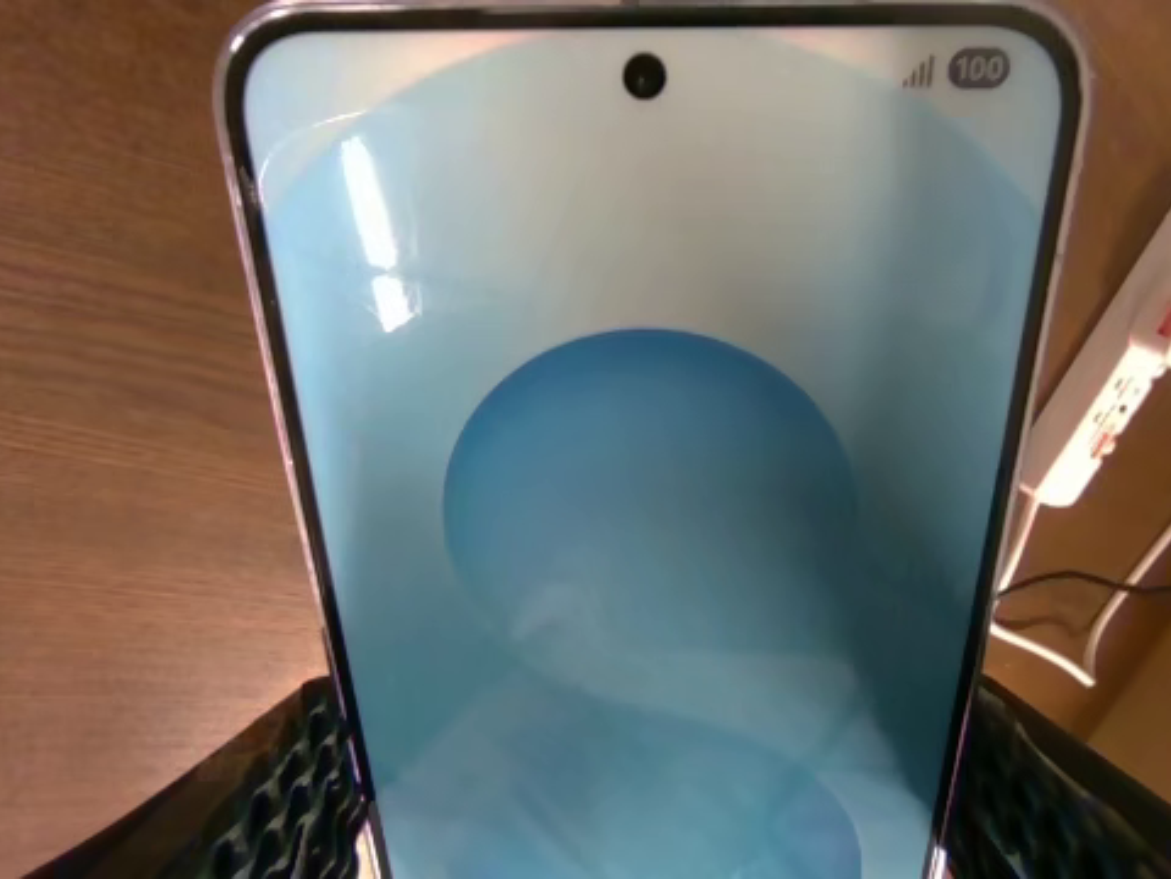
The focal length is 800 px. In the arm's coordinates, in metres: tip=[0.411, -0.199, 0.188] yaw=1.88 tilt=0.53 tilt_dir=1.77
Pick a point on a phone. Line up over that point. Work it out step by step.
Phone: pixel (650, 240)
Where the gripper would land: (652, 720)
Offset right in the image ≈ 0.001 m
Offset up in the image ≈ 0.056 m
Image right, in the arm's axes = (cos(yaw), sin(yaw)) = (cos(1.88), sin(1.88)) = (-0.304, 0.953)
Image up, in the arm's axes = (-sin(yaw), cos(yaw)) = (-0.953, -0.304)
Move = offset right · image right + offset up · image up = 0.001 · (-0.304, 0.953) + 0.056 · (-0.953, -0.304) = (-0.054, -0.016) m
New position = tip + move = (0.411, -0.199) + (-0.054, -0.016) = (0.357, -0.215) m
Length of the move = √((-0.054)² + (-0.016)²) = 0.056 m
Lined up to begin with (within 0.02 m)? 0.056 ≥ 0.02, so no
